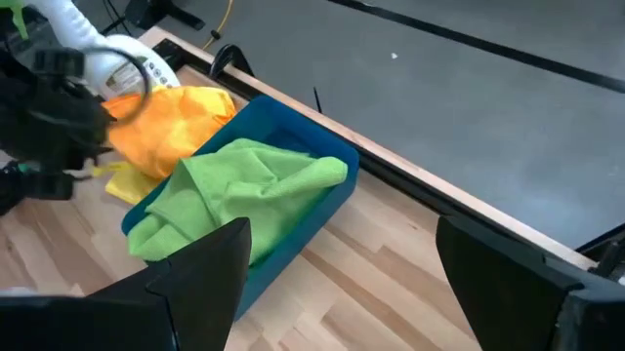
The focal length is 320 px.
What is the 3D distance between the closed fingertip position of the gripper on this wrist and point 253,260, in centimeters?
24.4

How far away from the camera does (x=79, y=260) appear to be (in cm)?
45.3

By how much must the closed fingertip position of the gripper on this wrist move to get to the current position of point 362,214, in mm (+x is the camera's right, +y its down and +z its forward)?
(47, 29, 297)

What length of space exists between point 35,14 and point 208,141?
25.7 cm

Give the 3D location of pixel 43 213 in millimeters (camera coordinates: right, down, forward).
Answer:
(-445, 59, 510)

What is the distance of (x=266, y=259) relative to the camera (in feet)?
1.144

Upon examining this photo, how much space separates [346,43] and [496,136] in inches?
39.83

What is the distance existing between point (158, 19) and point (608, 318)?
9.960ft

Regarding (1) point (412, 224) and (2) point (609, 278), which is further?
(1) point (412, 224)

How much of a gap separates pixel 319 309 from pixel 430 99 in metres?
1.420

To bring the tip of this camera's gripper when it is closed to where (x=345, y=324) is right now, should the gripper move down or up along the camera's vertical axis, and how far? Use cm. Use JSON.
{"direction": "down", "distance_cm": 14.3}

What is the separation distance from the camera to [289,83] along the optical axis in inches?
70.94

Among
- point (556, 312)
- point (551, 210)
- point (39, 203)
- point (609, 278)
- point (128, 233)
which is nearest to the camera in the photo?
point (556, 312)

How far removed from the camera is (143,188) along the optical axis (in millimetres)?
481

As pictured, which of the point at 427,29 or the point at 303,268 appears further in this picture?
the point at 427,29

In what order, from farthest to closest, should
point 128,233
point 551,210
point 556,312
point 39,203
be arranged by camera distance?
point 551,210
point 39,203
point 128,233
point 556,312

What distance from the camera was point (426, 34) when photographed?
5.909 feet

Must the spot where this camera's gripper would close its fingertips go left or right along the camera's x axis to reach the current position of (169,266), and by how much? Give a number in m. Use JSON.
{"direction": "left", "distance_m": 0.044}

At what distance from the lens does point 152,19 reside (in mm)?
2456

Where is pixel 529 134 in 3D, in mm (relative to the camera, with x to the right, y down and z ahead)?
(911, -184, 1359)

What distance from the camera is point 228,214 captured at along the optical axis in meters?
0.322

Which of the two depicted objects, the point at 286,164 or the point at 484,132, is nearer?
the point at 286,164

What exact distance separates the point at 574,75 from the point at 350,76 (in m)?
1.056

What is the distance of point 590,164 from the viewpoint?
124.0 centimetres

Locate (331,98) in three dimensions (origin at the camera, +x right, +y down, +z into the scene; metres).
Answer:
(0.072, -0.411, 1.679)

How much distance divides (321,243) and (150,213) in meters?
0.204

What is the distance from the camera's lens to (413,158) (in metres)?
1.404
